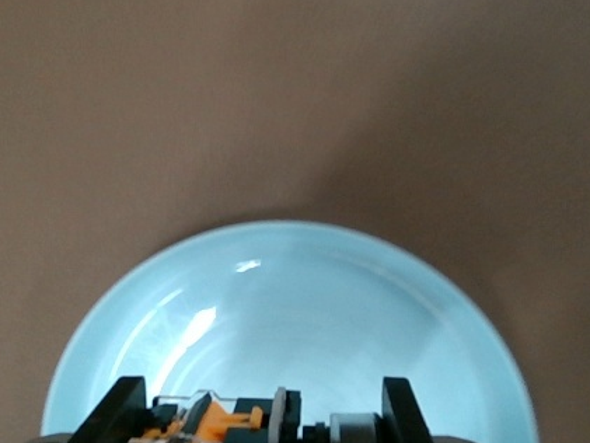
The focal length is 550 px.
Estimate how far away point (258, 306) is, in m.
0.202
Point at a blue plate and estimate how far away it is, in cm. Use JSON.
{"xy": [255, 309], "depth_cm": 20.2}
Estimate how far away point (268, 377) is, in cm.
20.6
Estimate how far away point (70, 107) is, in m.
0.212
